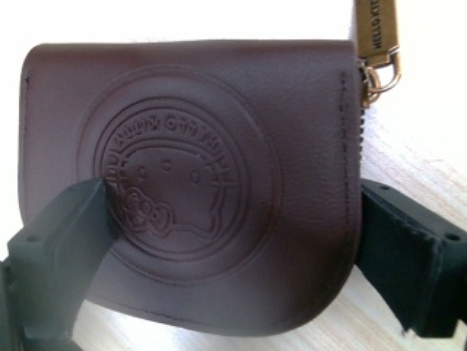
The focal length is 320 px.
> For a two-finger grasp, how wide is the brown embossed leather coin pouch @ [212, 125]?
Roughly 10.3 centimeters.
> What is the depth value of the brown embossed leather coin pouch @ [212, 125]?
Roughly 8.4 centimeters.
